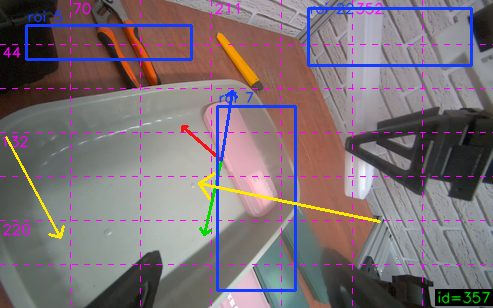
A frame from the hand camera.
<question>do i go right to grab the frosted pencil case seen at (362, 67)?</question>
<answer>yep</answer>
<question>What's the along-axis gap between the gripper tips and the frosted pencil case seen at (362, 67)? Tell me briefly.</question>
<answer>Roughly 5.8 inches.</answer>
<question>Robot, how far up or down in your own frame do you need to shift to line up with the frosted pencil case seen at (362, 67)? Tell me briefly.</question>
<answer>3.4 inches up in the wrist view.</answer>
